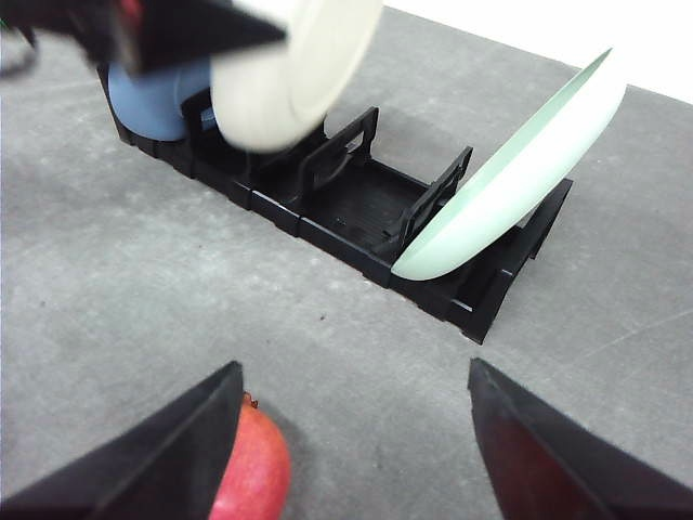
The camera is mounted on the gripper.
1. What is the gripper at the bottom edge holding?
The gripper at the bottom edge is holding nothing.
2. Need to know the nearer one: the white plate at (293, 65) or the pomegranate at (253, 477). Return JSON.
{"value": "pomegranate"}
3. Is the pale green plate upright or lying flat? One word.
Upright
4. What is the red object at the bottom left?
A red pomegranate
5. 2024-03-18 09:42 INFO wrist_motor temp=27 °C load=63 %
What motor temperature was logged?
27 °C
